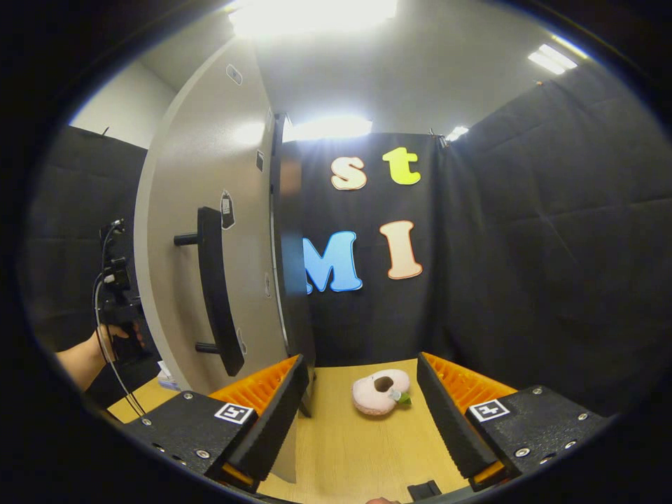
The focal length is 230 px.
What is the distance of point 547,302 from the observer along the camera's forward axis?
40.5cm

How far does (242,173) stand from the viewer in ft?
0.904

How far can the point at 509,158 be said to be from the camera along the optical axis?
1.820 ft

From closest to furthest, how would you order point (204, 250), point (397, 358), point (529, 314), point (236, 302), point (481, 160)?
1. point (204, 250)
2. point (236, 302)
3. point (529, 314)
4. point (481, 160)
5. point (397, 358)

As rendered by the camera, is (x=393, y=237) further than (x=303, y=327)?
Yes

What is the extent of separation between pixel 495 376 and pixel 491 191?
0.765 meters

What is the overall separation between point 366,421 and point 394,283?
61.7 centimetres

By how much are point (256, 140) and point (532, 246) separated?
0.764m

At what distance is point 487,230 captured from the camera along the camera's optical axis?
67.0cm

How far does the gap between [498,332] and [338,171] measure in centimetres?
102.4

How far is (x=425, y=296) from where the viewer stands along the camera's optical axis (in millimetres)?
866

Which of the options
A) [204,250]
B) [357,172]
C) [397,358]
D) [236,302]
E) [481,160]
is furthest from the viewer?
[357,172]

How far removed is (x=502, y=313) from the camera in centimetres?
56.1

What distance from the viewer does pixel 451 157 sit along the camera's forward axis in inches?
34.53

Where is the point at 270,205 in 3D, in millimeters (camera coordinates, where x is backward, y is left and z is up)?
(-417, 129, 102)

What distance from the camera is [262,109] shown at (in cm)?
32.1

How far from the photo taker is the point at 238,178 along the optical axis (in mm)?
263

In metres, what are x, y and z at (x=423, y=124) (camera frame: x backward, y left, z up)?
(-2.187, -1.018, 1.798)

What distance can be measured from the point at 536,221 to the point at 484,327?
44.7 centimetres

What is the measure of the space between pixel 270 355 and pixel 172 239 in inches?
10.35

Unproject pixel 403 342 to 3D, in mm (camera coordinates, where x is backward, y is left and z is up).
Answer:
(-849, -278, -436)

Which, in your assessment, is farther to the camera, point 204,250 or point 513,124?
point 513,124

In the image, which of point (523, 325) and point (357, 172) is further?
point (357, 172)
